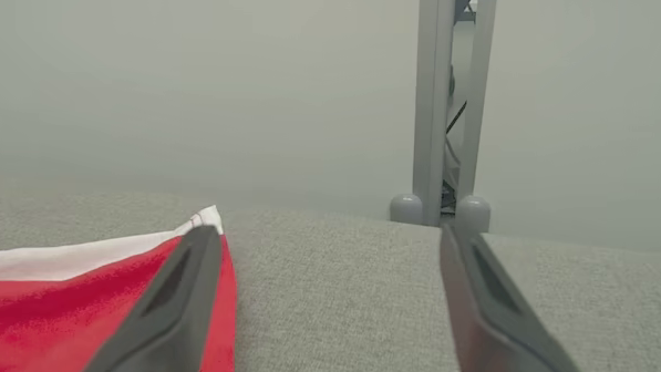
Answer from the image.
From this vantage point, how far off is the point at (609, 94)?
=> The camera is separated from the point at (609, 94) by 55.1cm.
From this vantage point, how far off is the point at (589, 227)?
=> The camera is separated from the point at (589, 227) by 61.7cm.
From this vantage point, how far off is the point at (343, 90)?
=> The camera is separated from the point at (343, 90) by 61.6cm.
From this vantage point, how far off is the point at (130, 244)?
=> The camera is separated from the point at (130, 244) by 29.5cm.
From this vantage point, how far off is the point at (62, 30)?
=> The camera is separated from the point at (62, 30) by 67.0cm.
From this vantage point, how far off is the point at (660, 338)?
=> The camera is separated from the point at (660, 338) by 24.5cm.
